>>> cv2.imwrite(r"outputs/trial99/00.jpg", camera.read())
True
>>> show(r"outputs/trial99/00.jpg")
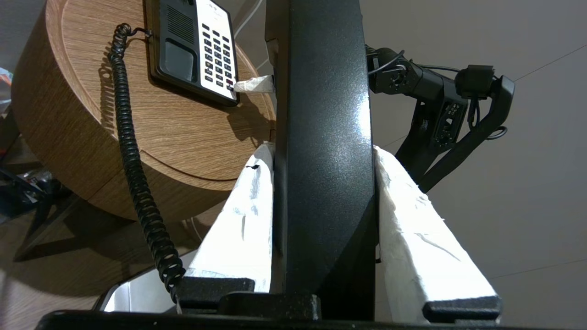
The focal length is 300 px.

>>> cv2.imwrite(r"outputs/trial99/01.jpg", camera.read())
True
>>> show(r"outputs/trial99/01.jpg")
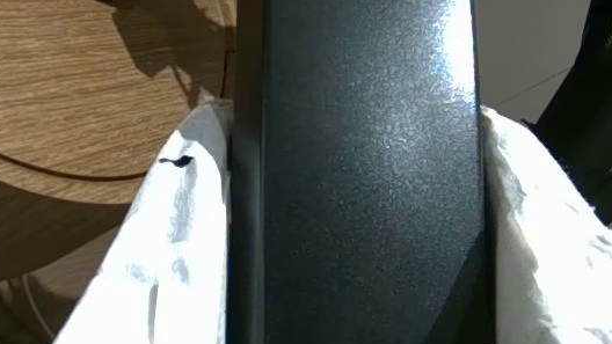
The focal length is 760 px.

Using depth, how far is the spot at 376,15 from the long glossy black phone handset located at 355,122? 1.6cm.
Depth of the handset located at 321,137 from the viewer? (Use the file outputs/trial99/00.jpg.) 10.4cm.
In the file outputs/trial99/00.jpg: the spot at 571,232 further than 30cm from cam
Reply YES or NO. YES.
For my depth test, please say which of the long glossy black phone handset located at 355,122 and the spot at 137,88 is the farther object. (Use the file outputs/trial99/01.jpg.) The spot at 137,88.
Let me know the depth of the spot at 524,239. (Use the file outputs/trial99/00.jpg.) 83.1cm.
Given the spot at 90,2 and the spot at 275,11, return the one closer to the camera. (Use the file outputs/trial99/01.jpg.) The spot at 275,11.
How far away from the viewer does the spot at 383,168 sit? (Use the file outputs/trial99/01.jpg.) 9.9cm.
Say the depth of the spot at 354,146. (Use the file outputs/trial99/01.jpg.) 9.9cm.
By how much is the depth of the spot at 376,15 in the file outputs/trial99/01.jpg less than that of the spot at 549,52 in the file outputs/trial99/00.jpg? 64.4cm.
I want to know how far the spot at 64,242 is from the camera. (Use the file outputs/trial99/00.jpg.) 75.5cm.
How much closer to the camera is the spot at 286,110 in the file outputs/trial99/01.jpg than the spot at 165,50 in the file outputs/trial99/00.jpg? 33.8cm.
